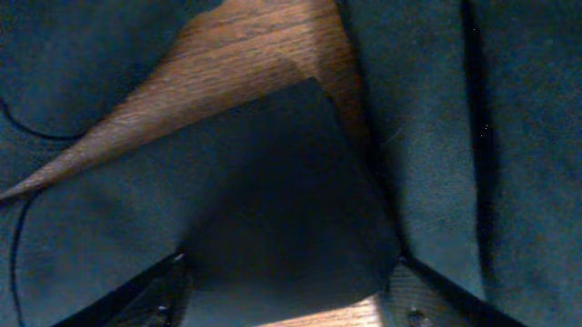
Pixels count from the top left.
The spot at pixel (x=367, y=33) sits 8.2 centimeters from the camera.
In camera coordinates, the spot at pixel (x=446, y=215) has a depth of 9.0 centimeters.
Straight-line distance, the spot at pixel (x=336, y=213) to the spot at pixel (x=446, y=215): 3.3 centimeters.
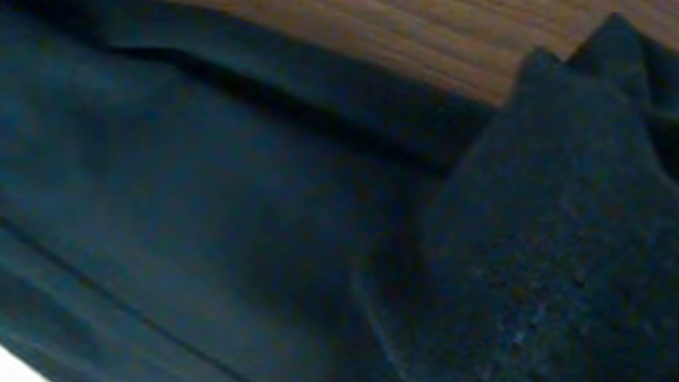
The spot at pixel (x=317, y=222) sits 19.5 centimeters from the camera.
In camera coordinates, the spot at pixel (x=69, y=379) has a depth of 23.0 centimeters.
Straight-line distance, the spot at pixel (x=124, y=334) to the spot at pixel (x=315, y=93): 11.9 centimeters.
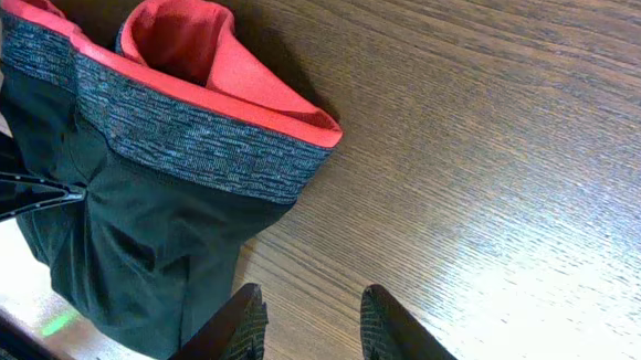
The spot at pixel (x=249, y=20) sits 19.4 centimeters from the camera.
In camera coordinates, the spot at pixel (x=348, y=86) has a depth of 18.6 centimeters.
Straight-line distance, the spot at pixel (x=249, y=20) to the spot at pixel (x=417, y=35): 9.1 centimeters.
